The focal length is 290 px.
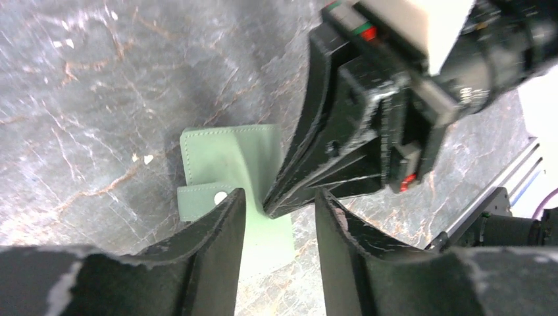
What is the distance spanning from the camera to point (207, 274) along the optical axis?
0.07 metres

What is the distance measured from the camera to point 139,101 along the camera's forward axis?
0.18 m

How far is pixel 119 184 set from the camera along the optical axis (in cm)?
17.4

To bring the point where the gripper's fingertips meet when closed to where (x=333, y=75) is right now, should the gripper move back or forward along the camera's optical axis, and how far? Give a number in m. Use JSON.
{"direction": "back", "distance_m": 0.020}

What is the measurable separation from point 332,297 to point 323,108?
0.09 meters

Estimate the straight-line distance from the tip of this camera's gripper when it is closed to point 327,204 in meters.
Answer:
0.04

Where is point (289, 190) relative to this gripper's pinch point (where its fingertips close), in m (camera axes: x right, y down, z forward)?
(0.005, 0.000, 0.022)

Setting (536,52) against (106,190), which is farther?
(106,190)

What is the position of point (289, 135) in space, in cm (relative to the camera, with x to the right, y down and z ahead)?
(0.5, -2.0, 24.3)

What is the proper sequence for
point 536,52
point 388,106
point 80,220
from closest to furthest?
point 388,106 → point 536,52 → point 80,220

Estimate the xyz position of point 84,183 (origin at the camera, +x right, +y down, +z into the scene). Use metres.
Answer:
(-0.116, 0.014, 0.164)

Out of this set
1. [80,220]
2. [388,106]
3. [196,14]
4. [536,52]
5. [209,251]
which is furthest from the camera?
[196,14]

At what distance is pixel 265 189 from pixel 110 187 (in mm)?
96

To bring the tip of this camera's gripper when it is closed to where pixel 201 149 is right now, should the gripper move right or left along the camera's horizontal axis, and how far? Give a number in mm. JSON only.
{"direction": "left", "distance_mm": 49}

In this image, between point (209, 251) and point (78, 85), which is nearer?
point (209, 251)

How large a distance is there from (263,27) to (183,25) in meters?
0.07

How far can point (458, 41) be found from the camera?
130 millimetres

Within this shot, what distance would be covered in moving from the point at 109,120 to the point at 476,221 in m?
0.45

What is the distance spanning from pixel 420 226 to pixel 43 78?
1.210 feet

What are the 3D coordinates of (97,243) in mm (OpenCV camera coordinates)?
(-110, 50, 166)

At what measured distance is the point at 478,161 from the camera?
42.6cm

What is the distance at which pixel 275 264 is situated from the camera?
0.20 m

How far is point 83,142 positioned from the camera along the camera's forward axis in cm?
16.5

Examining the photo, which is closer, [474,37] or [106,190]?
[474,37]

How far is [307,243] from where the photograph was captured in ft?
0.81

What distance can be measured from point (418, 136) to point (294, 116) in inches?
4.90

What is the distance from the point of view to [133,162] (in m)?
0.18
